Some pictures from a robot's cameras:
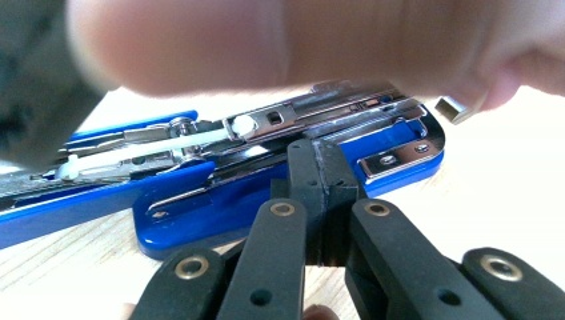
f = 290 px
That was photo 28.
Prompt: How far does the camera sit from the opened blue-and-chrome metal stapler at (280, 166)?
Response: around 100 millimetres

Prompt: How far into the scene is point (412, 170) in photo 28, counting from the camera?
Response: around 120 millimetres

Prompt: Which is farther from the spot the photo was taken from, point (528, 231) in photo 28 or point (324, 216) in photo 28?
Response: point (528, 231) in photo 28

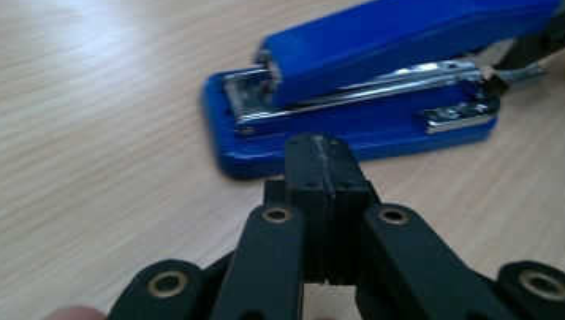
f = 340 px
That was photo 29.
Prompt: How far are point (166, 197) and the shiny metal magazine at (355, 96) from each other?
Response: around 79 millimetres

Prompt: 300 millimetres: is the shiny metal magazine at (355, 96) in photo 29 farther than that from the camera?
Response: nope

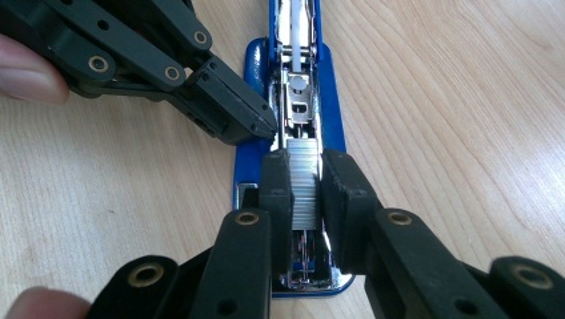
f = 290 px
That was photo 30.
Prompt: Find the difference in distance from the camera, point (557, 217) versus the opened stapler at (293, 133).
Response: around 48 millimetres

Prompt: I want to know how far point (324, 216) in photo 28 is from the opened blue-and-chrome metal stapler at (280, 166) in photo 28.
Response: around 38 millimetres

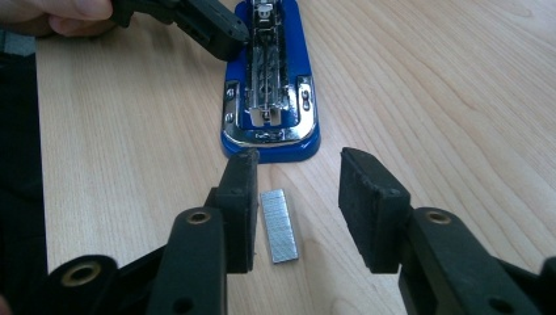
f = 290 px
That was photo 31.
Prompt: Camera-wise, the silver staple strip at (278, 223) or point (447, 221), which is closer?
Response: point (447, 221)

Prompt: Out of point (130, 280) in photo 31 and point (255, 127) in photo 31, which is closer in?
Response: point (130, 280) in photo 31

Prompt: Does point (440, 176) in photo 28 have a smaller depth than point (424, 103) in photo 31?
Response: yep

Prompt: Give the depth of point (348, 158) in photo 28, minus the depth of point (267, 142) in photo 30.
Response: -23 millimetres

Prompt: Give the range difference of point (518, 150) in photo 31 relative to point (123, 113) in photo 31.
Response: around -26 millimetres

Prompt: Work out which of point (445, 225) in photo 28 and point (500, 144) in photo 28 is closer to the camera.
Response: point (445, 225) in photo 28

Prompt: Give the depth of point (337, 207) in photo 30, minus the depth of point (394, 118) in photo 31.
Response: -100 millimetres

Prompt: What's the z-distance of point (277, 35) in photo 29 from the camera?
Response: around 123 millimetres

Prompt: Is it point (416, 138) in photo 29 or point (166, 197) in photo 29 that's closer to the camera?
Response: point (166, 197) in photo 29

